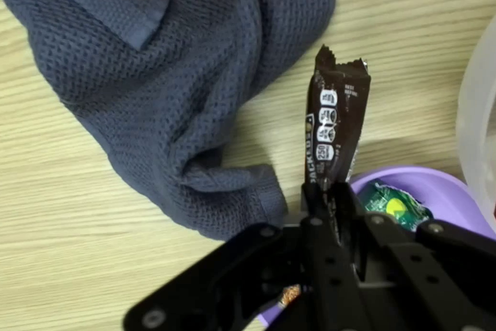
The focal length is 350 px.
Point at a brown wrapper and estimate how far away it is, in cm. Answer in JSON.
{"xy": [338, 94], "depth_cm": 16.7}
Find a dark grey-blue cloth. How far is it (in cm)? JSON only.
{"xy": [155, 65], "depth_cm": 22.4}
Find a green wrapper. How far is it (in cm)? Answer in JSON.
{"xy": [382, 198], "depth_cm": 24.9}
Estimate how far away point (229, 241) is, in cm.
11.7
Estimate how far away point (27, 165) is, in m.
0.281
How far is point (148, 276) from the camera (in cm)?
31.5
